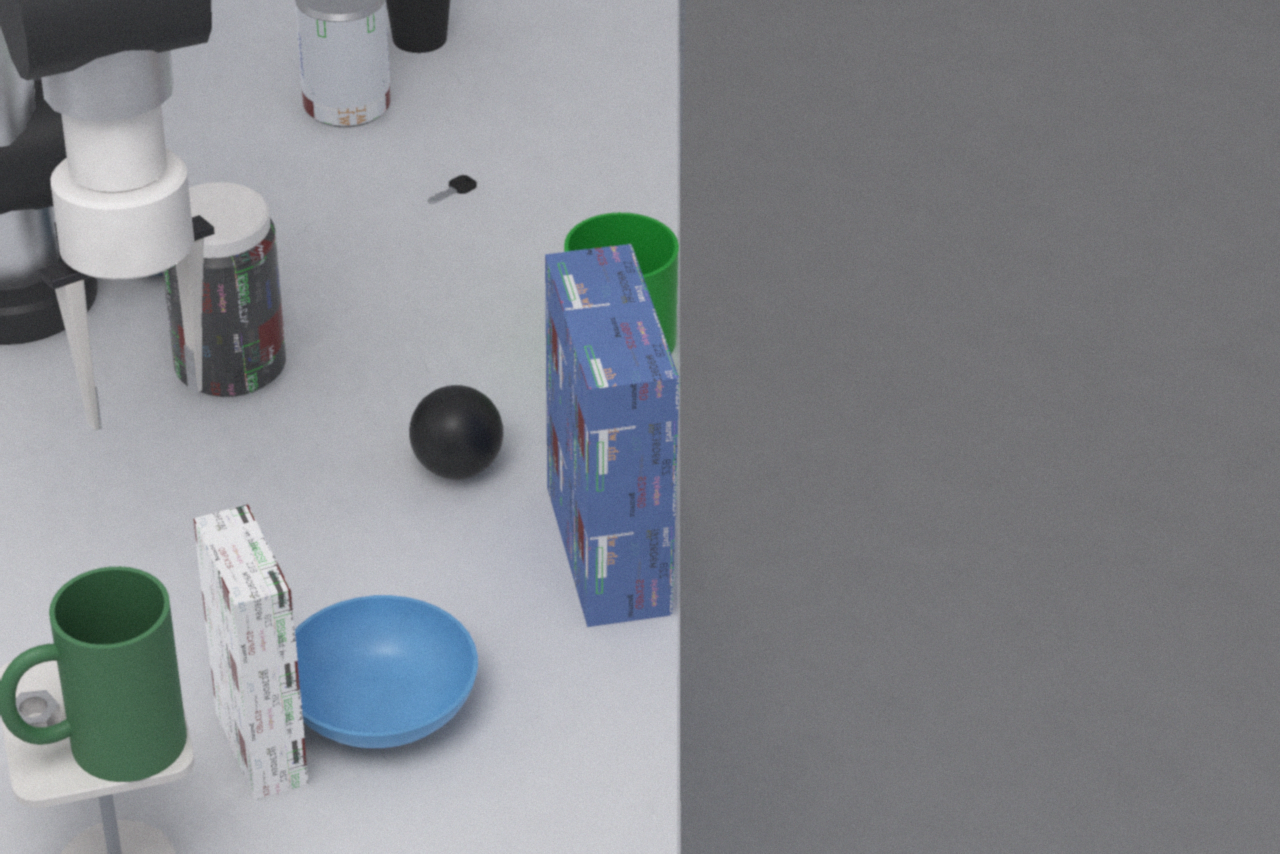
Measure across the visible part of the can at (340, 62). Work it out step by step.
Real size ~ 7.3 cm
Endpoints: (300, 65), (388, 60)
Apparent size = sqrt((388 - 300)**2 + (65 - 60)**2) = 88 px
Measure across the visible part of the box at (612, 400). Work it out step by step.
Real size ~ 25.3 cm
Endpoints: (611, 247), (614, 623)
Apparent size = sqrt((614 - 611)**2 + (623 - 247)**2) = 376 px
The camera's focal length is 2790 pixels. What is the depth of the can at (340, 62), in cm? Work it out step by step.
Depth = focal length * real size / apparent size = 2790 * 7.3 / 88 = 231.4 cm
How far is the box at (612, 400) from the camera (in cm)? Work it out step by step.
Depth = focal length * real size / apparent size = 2790 * 25.3 / 376 = 187.7 cm
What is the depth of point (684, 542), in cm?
312.6
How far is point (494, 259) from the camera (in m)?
2.202
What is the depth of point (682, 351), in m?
3.392
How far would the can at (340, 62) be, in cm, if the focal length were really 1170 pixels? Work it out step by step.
Depth = focal length * real size / apparent size = 1170 * 7.3 / 88 = 97.1 cm
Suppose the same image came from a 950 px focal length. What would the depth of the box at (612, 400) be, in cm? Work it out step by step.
Depth = focal length * real size / apparent size = 950 * 25.3 / 376 = 63.9 cm
